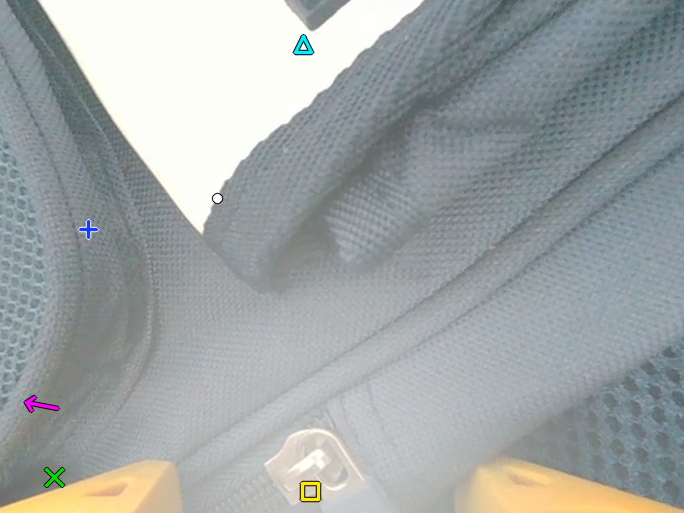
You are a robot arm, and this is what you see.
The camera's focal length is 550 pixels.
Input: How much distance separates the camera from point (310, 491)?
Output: 8.2 cm
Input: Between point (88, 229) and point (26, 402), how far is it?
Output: 2.7 cm
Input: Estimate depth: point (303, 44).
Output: 7.4 cm
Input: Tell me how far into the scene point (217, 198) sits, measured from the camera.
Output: 7.3 cm
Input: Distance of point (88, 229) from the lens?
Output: 8.0 cm
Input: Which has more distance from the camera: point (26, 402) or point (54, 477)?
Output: Point (54, 477)
